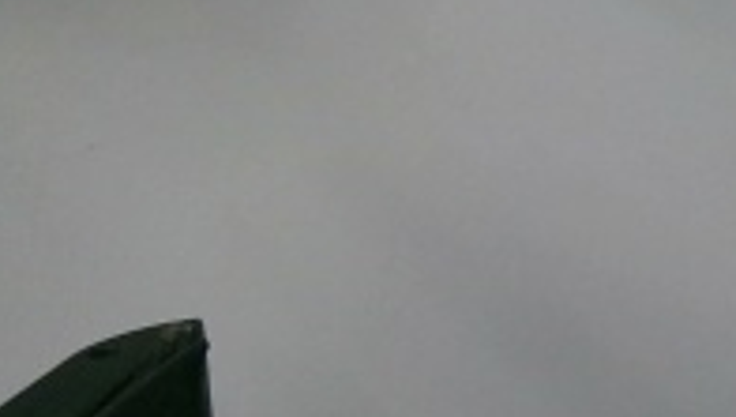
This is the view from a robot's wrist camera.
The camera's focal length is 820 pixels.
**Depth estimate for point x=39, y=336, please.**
Approximately 17 centimetres.

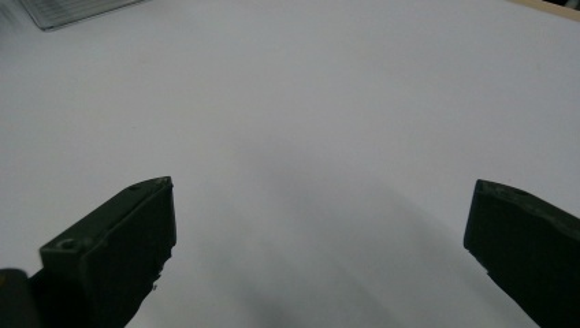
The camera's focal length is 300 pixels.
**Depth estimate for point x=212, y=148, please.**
Approximately 18 centimetres.

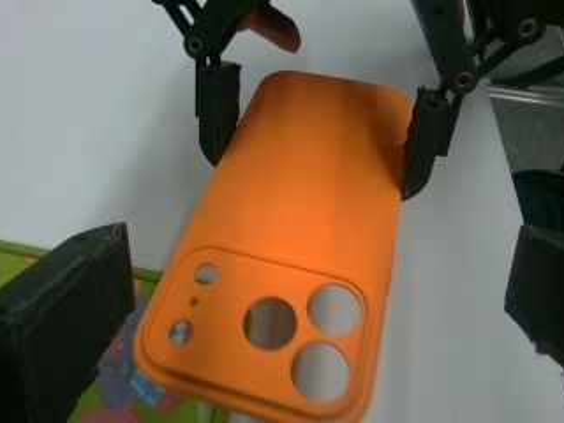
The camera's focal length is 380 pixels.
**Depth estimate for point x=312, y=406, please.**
Approximately 11 centimetres.

